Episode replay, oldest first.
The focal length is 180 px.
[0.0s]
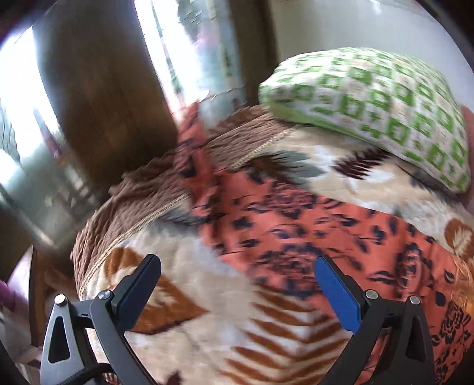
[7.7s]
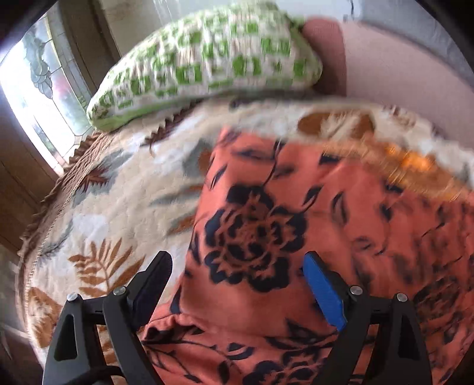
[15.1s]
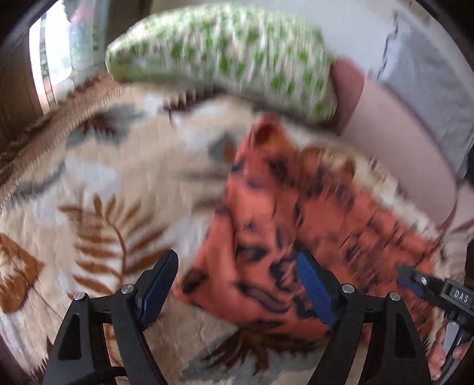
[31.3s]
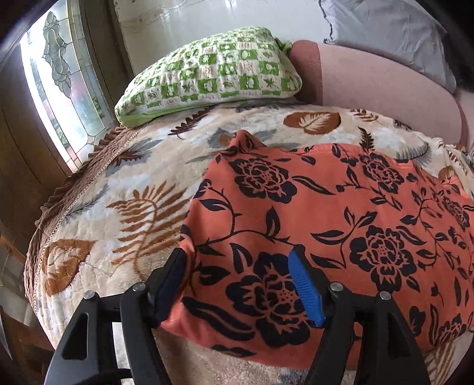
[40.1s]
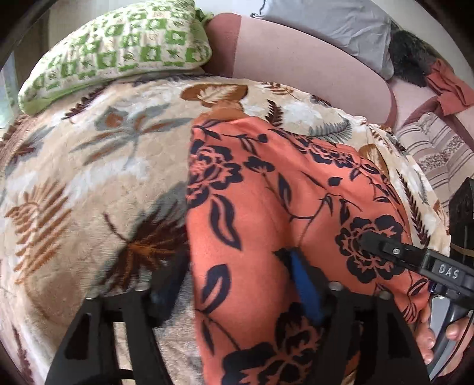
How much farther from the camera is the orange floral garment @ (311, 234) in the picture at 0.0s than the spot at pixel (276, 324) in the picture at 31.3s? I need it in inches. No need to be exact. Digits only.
4
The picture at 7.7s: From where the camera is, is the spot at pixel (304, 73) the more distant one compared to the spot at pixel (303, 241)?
yes
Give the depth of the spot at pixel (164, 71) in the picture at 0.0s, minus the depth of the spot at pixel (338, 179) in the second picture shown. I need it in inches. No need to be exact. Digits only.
14
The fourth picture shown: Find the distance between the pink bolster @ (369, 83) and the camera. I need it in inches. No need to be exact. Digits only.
13
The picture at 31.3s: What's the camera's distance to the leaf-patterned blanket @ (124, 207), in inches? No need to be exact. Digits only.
9
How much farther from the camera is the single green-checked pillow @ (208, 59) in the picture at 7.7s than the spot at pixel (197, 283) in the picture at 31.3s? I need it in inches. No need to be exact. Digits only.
4
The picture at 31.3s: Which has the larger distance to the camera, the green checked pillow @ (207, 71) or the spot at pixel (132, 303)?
green checked pillow @ (207, 71)
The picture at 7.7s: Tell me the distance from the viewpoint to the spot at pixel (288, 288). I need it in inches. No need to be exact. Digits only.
4
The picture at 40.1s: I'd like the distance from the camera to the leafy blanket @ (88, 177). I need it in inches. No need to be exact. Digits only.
6
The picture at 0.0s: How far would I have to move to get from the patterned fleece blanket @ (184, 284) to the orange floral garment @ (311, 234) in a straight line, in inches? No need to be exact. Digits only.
6
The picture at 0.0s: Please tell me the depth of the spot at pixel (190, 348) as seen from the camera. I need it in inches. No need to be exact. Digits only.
5
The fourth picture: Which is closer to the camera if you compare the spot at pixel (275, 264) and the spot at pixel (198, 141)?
spot at pixel (275, 264)
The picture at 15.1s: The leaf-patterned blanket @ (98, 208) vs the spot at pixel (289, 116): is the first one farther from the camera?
no
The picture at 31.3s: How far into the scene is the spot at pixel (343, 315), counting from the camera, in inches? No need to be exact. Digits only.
2
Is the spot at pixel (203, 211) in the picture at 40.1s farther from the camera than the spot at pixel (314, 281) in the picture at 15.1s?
yes
